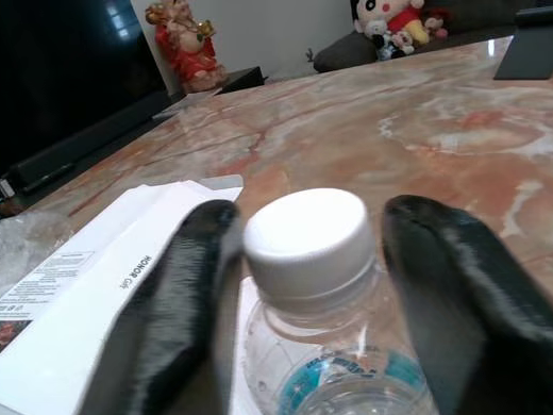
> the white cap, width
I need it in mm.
25
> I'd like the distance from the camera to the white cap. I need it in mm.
81
